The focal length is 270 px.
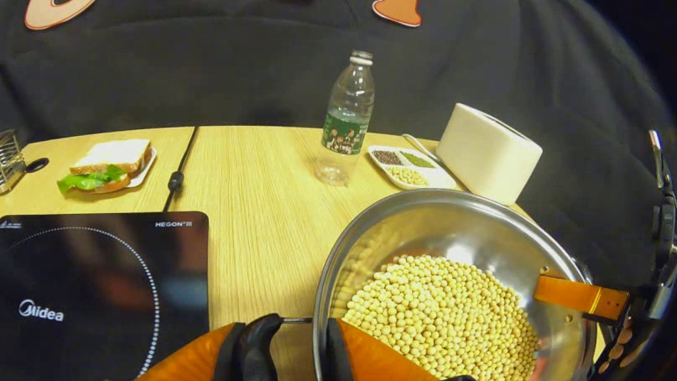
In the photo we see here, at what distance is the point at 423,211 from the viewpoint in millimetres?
240

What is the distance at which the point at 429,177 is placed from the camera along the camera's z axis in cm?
47.8

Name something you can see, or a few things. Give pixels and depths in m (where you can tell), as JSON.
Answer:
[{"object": "clear bottle", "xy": [347, 116]}, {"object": "flat black induction cooktop", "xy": [80, 300], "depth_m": 0.114}]

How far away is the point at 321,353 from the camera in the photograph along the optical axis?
0.10m

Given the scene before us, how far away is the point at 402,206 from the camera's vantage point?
22.7 cm

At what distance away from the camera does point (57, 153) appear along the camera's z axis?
32.9 cm

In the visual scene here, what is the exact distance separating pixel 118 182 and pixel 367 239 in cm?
33.4

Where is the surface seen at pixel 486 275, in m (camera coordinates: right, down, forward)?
(0.177, 0.104, 0.264)

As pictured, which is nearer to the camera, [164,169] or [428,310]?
[428,310]

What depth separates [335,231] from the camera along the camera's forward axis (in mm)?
326

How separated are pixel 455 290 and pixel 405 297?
64mm

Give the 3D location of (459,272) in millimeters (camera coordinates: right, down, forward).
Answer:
(136, 95, 261)

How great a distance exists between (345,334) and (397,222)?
0.426 ft

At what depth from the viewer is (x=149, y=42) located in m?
0.39

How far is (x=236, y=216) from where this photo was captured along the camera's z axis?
304mm

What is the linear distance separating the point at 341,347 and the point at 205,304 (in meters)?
0.11

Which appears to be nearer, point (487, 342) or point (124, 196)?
point (487, 342)

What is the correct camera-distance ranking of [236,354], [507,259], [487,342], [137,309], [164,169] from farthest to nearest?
[164,169], [507,259], [487,342], [137,309], [236,354]
